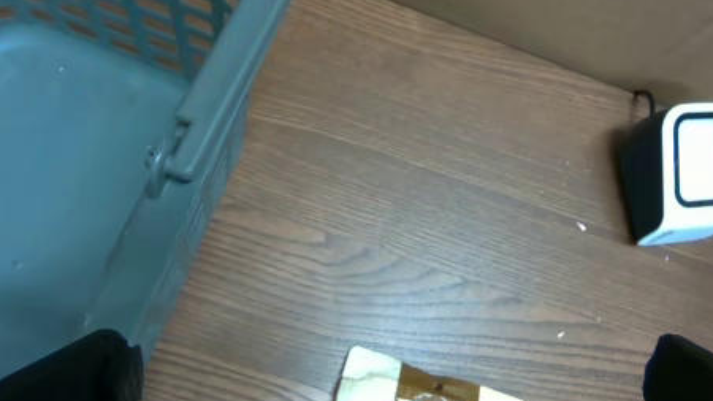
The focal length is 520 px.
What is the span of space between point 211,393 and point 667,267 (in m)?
0.437

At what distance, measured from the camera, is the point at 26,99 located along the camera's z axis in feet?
1.393

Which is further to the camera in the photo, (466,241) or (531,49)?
(531,49)

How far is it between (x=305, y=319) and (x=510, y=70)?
1.069ft

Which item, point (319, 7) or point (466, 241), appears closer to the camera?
point (466, 241)

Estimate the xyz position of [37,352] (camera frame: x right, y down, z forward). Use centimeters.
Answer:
(-23.0, 11.0, 38.5)

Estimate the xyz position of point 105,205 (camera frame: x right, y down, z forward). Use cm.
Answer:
(-19.8, 0.3, 41.6)

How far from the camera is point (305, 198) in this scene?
460 mm

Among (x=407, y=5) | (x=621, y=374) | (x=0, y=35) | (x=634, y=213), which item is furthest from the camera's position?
(x=407, y=5)

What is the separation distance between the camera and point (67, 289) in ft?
1.306

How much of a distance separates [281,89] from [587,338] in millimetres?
364

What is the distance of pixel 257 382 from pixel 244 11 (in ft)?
1.020

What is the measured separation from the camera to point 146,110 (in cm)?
43.8

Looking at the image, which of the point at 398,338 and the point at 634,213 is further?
the point at 634,213

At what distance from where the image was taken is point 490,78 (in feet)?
1.713

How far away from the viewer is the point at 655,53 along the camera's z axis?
48.6 cm

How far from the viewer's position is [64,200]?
0.413 metres

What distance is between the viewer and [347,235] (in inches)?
17.98

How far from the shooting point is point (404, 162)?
483 millimetres

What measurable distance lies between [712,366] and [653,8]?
0.464 m

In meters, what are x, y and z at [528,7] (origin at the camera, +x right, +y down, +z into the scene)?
(0.168, -0.189, 0.486)

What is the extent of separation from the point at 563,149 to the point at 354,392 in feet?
1.017

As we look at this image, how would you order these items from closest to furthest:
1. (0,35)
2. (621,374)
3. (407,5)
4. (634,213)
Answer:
(0,35), (621,374), (634,213), (407,5)
